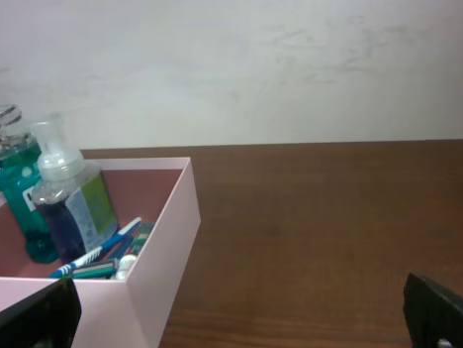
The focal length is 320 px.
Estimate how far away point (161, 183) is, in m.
0.391
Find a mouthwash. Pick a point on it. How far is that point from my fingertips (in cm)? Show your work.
Where the fingertips would meet: pixel (231, 295), depth ~ 9.5 cm
Mouthwash: pixel (12, 172), depth ~ 31.7 cm
Ahead = object depth - fingertip depth = 31.7 - 9.5 = 22.2 cm
Right of the fingertips ~ -21.9 cm
Down from the fingertips ~ -4.0 cm
Distance = sqrt(ahead**2 + right**2 + down**2) = sqrt(22.2**2 + (-21.9)**2 + (-4.0)**2) = 31.4 cm
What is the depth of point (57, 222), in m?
0.325
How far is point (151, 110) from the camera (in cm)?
63.0
